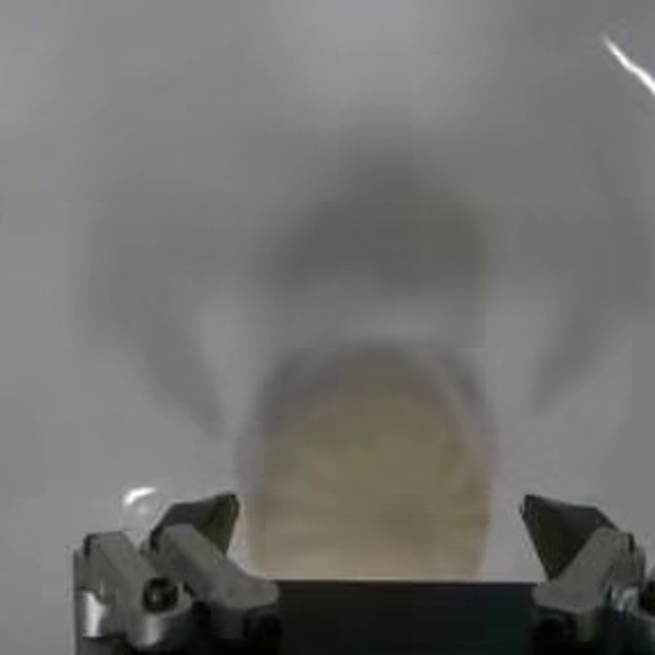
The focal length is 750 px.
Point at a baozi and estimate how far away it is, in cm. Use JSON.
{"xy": [367, 459], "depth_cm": 25.9}
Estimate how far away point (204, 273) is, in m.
0.25
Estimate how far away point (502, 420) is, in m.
0.27
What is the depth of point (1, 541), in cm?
24.5
